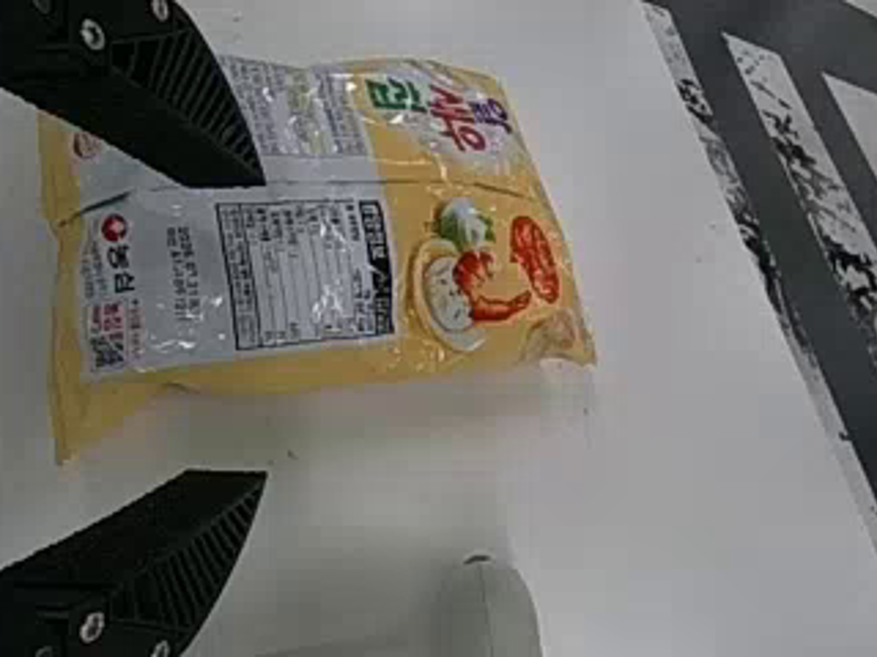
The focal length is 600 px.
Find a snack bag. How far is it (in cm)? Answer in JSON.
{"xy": [376, 269], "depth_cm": 24.0}
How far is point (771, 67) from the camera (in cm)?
264.3
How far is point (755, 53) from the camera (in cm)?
262.5
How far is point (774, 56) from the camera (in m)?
2.706
